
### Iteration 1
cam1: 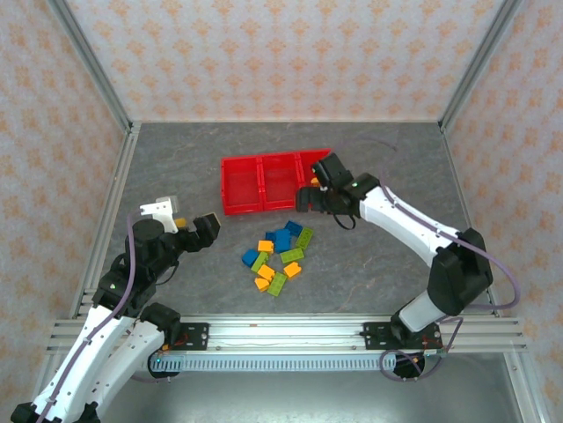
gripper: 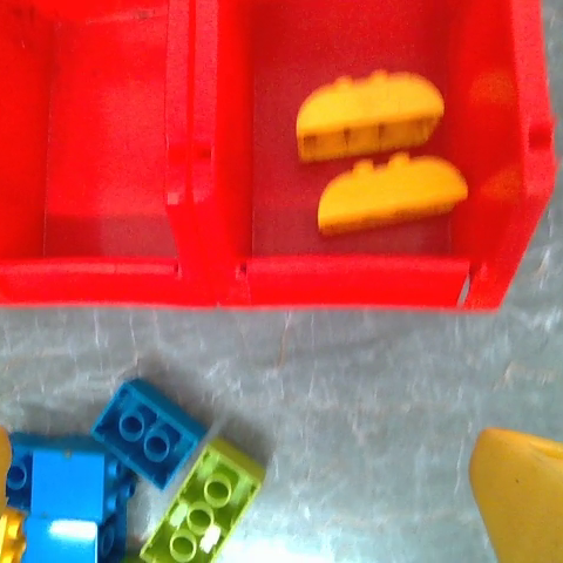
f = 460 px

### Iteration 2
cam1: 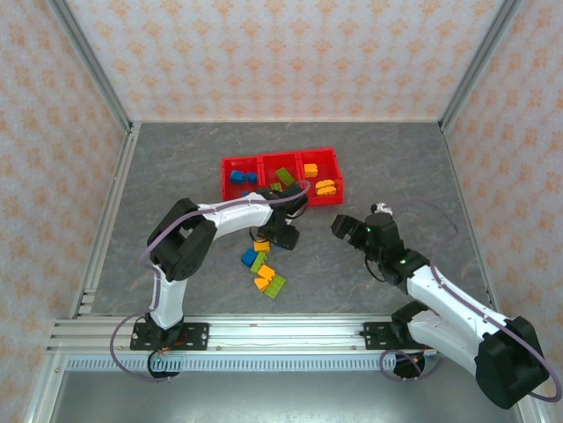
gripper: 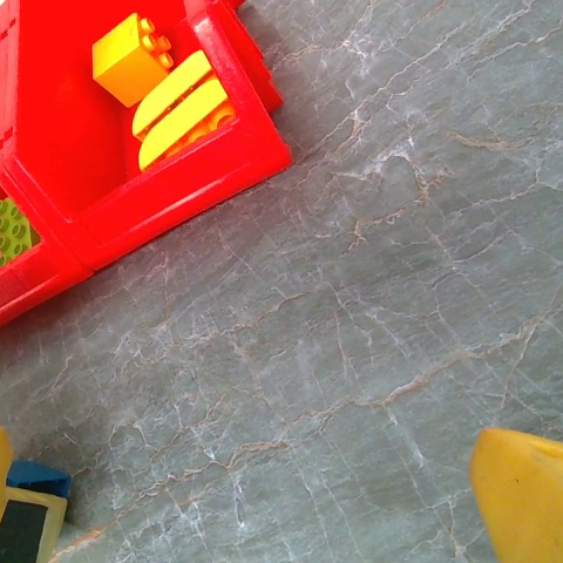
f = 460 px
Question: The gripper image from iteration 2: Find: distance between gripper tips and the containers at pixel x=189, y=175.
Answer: 5.5 inches

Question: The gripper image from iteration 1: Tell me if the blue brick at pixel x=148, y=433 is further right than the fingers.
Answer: no


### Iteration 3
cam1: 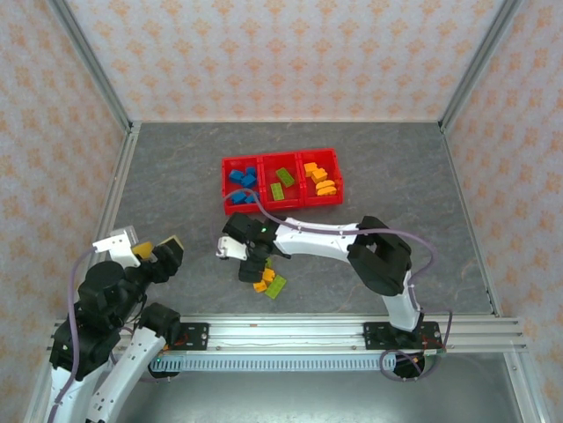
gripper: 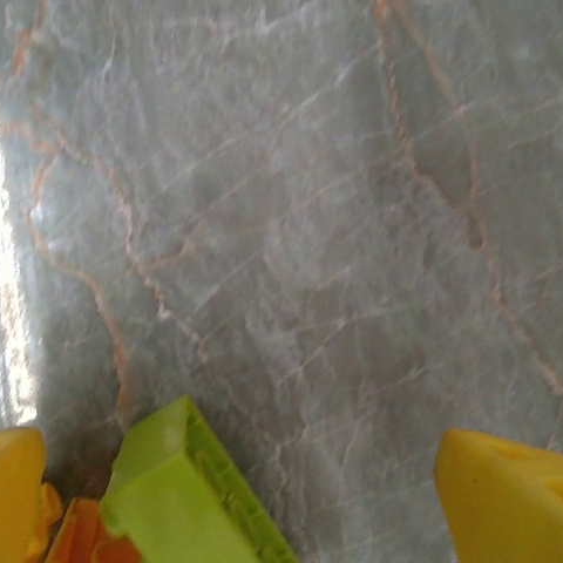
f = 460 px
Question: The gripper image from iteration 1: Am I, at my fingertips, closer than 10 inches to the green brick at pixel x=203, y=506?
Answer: yes

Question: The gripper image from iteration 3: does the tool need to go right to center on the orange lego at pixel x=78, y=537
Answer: no

